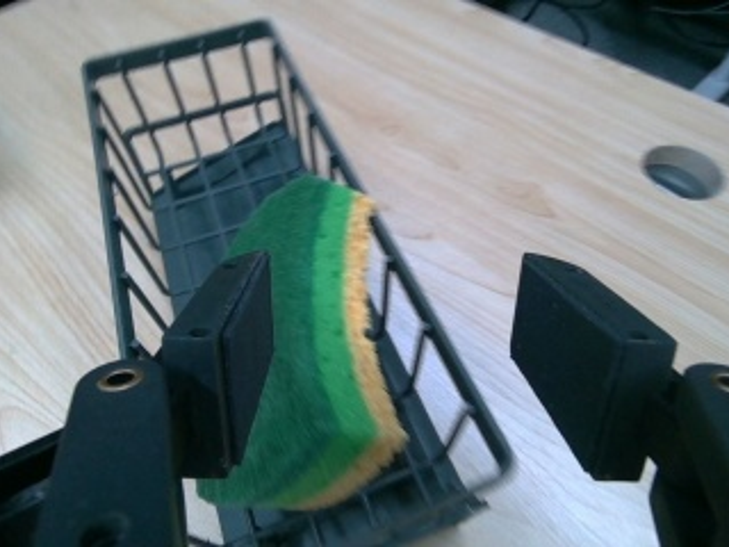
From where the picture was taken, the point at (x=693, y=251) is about 29 centimeters away.
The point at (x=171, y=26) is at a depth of 43 centimeters.
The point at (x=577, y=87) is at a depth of 37 centimeters.
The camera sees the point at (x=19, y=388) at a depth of 24 centimeters.
